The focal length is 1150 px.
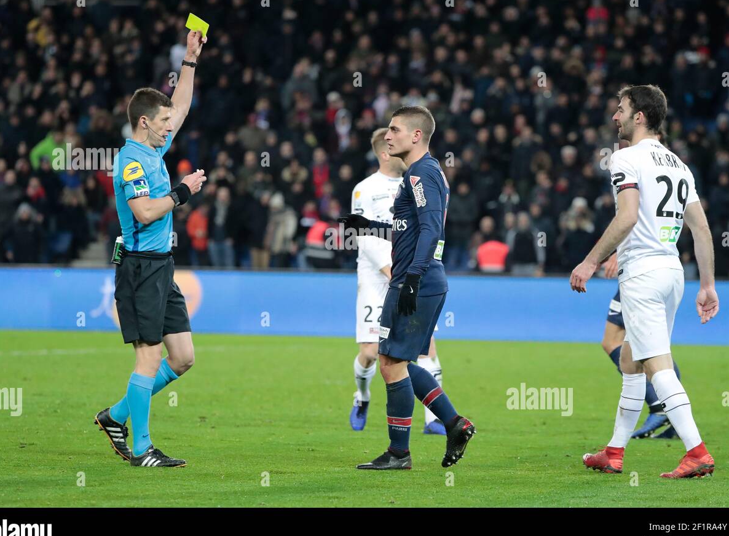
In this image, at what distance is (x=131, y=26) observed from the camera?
2558 centimetres

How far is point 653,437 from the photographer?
32.4 ft

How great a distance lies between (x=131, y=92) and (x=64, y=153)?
2276 mm

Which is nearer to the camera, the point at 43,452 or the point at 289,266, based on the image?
the point at 43,452

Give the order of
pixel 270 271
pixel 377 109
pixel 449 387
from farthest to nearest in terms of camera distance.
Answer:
pixel 377 109, pixel 270 271, pixel 449 387

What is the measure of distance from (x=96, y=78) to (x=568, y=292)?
11.8 m

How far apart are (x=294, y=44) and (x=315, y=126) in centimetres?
259

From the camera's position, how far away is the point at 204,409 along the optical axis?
1118 centimetres

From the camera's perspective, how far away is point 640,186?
7.53m

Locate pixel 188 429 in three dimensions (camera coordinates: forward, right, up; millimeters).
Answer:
(9710, -1486, -1367)

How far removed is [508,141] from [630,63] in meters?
3.13

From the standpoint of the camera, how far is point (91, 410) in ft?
35.5

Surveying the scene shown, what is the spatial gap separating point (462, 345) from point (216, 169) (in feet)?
24.3

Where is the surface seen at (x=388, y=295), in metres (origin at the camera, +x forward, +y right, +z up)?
(7.72, 0.16, -0.19)

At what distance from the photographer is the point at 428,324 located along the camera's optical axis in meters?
7.63

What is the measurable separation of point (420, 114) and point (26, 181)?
16.7 metres

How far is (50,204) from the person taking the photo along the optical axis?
22.6 m

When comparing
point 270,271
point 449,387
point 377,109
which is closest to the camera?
point 449,387

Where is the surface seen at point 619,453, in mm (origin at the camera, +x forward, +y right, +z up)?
(7798, 1724, -1258)

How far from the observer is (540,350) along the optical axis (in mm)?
17561

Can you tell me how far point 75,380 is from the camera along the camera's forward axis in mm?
13068

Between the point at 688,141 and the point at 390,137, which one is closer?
the point at 390,137

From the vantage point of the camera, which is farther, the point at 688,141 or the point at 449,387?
the point at 688,141
